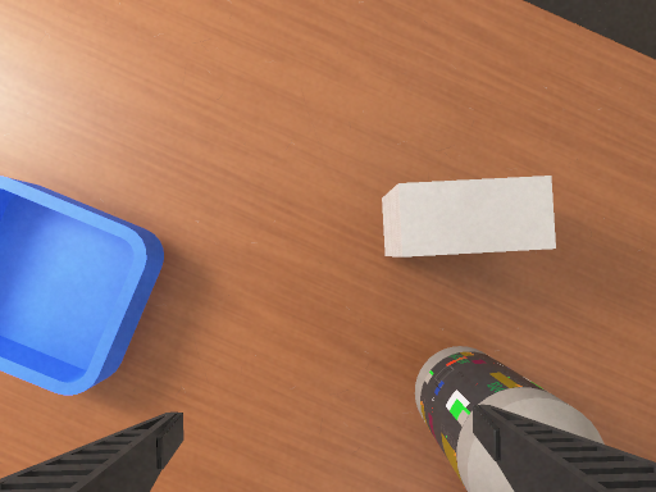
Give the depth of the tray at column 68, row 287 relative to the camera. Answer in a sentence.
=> In this image, the depth of the tray at column 68, row 287 is roughly 26.0 cm.
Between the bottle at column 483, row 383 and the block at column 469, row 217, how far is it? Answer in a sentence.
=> The real-world distance between the block at column 469, row 217 and the bottle at column 483, row 383 is approximately 8.6 cm.
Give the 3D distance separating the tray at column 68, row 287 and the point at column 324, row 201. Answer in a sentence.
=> As the crow flies, the tray at column 68, row 287 to the point at column 324, row 201 is 18.0 cm.
